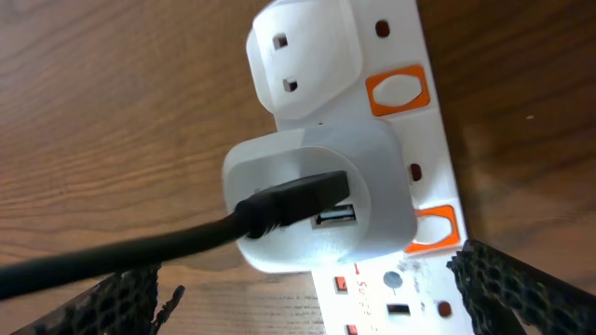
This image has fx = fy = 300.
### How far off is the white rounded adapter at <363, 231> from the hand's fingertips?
0.026 metres.

